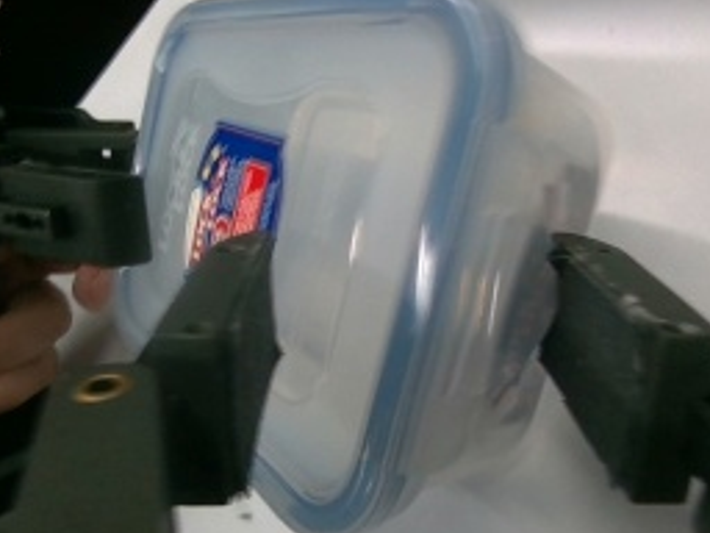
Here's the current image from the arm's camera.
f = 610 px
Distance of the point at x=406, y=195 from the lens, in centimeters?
8.5 cm
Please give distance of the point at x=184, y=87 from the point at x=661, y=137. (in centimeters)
12.3 cm
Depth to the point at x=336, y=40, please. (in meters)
0.099 m
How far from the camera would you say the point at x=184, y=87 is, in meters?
0.165 m
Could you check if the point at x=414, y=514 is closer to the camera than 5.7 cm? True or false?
false
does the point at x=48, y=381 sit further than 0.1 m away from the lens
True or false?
true
